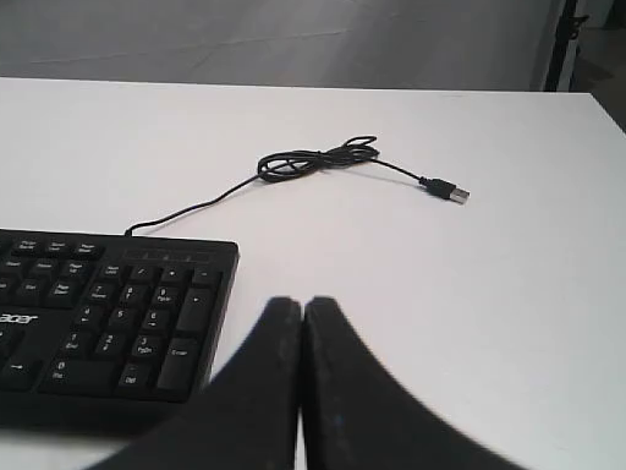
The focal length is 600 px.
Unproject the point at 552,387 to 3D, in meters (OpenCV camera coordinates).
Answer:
(0.130, 0.082, 0.340)

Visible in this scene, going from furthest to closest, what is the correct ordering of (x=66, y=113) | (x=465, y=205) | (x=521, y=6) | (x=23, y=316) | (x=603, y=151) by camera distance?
1. (x=521, y=6)
2. (x=66, y=113)
3. (x=603, y=151)
4. (x=465, y=205)
5. (x=23, y=316)

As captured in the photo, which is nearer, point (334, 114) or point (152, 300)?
point (152, 300)

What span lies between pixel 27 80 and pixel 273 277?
45.4cm

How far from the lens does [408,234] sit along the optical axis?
0.45 m

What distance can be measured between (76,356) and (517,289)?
0.27 meters

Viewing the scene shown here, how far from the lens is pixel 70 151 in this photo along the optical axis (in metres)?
0.54

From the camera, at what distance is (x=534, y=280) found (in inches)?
16.23

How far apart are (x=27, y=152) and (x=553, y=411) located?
469 millimetres

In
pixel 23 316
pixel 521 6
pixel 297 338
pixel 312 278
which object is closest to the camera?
pixel 297 338

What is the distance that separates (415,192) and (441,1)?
0.71m

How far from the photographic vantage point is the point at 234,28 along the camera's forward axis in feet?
3.63

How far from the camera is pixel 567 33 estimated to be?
3.603 feet

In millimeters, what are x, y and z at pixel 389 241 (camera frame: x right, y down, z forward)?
(56, 5, 444)

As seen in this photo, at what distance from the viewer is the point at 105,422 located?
11.68 inches

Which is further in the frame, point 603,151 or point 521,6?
point 521,6

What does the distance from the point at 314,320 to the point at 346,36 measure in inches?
42.43

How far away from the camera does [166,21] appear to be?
1097 mm

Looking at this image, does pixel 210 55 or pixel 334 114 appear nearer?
pixel 334 114

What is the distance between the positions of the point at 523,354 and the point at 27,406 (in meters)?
0.27

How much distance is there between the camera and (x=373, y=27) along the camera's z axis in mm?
1102

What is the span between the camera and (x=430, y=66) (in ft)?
3.77

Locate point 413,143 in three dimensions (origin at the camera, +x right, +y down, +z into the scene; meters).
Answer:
(0.096, -0.087, 0.571)
